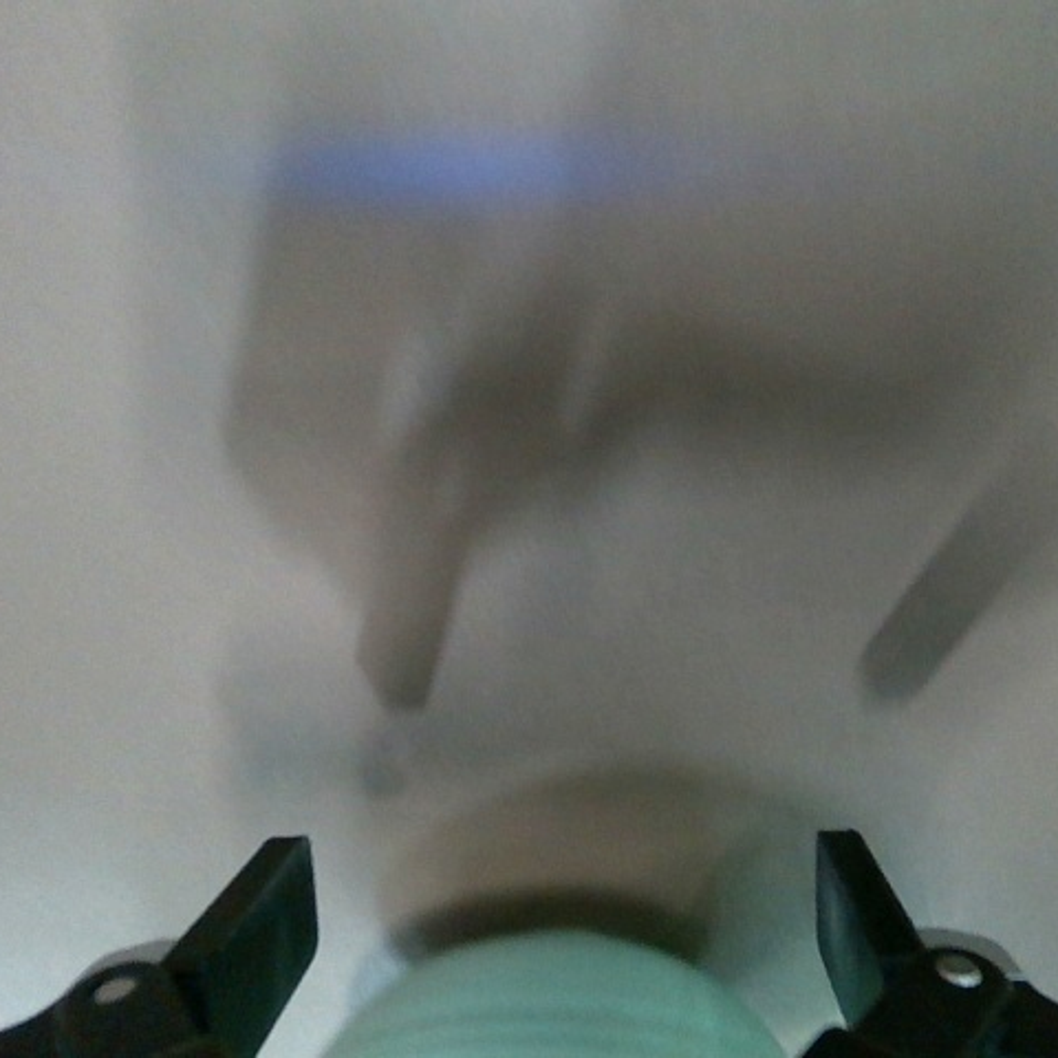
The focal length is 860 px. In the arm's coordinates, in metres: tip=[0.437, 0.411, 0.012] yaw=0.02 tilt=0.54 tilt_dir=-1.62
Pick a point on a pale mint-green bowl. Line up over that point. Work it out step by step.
Pale mint-green bowl: at (534, 992)
Going straight down, the gripper lands at: (574, 777)
Offset right in the picture ≈ -0.008 m
Offset up in the picture ≈ -0.042 m
Picture right, in the arm's axes = (cos(yaw), sin(yaw)) = (cos(0.02), sin(0.02)) = (1.000, 0.020)
Picture up, in the arm's axes = (-sin(yaw), cos(yaw)) = (-0.020, 1.000)
Move = offset right * picture right + offset up * picture up = -0.008 * (1.000, 0.020) + (-0.042) * (-0.020, 1.000) = (-0.007, -0.042) m
Target = tip + move = (0.437, 0.411) + (-0.007, -0.042) = (0.430, 0.369) m
Distance to move = sqrt((-0.007)^2 + (-0.042)^2) = 0.043 m
Lined up already (within 0.02 m)? 0.043 >= 0.02, so no
